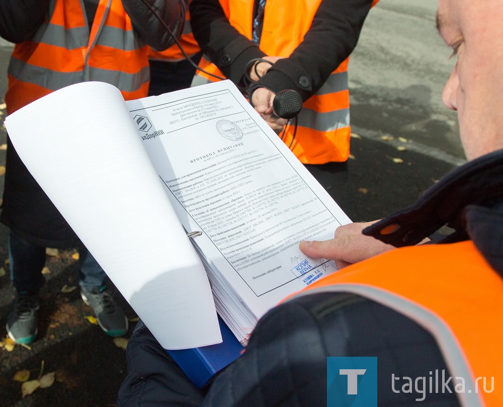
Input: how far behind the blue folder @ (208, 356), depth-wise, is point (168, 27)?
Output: 39.8 centimeters
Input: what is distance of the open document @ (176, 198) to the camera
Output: 72.4 centimeters
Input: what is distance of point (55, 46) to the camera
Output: 101.0 centimeters
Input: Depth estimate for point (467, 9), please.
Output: 57.9 centimeters
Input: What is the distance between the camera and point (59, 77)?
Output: 103.2 centimeters
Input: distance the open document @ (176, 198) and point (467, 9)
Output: 36.0 centimeters
